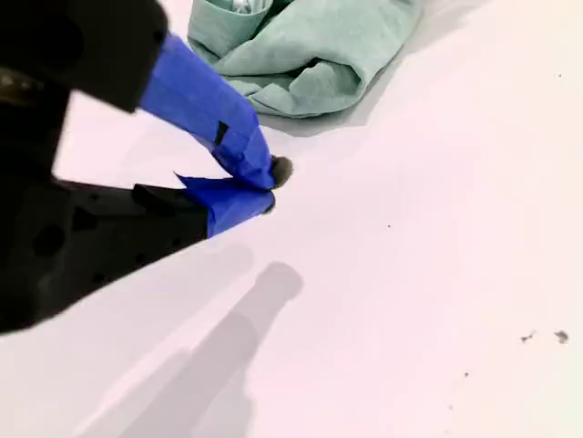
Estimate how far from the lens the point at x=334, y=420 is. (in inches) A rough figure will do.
Estimated at 4 inches.
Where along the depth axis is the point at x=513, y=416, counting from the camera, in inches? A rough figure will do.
I'd estimate 4 inches.
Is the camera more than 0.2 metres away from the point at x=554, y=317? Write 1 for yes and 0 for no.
0
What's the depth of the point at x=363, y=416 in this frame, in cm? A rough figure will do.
10 centimetres.
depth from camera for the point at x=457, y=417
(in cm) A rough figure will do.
9 centimetres from the camera.
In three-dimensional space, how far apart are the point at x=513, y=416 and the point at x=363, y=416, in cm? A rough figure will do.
Roughly 3 centimetres.
